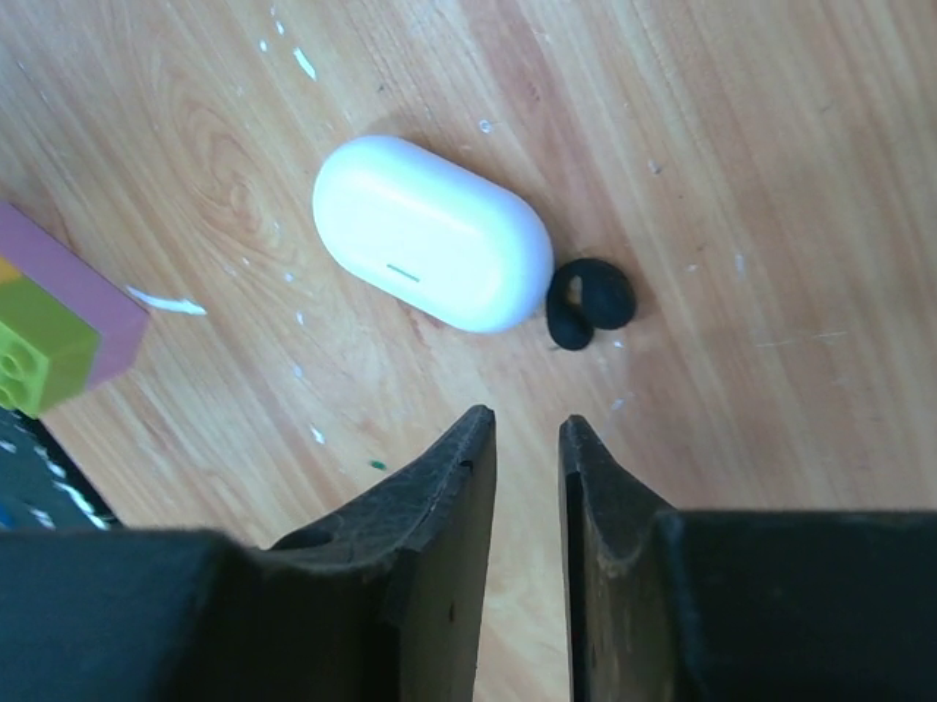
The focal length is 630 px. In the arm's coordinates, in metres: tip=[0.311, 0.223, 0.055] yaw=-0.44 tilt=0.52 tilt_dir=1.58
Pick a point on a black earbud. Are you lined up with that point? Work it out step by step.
Black earbud: pixel (589, 300)
Where the gripper would land: (564, 354)
Error right in the image ≈ 0.009 m
Error up in the image ≈ 0.021 m
Image right, in the arm's axes = (cos(yaw), sin(yaw)) = (cos(-0.44), sin(-0.44)) = (0.905, -0.426)
Image up, in the arm's axes = (-sin(yaw), cos(yaw)) = (0.426, 0.905)
Move = error right * image right + error up * image up = 0.009 * (0.905, -0.426) + 0.021 * (0.426, 0.905) = (0.017, 0.015) m
Target = tip + move = (0.311, 0.223) + (0.017, 0.015) = (0.328, 0.238) m
Distance to move = sqrt(0.017^2 + 0.015^2) = 0.023 m
Lined up (within 0.02 m)? 0.023 >= 0.02, so no
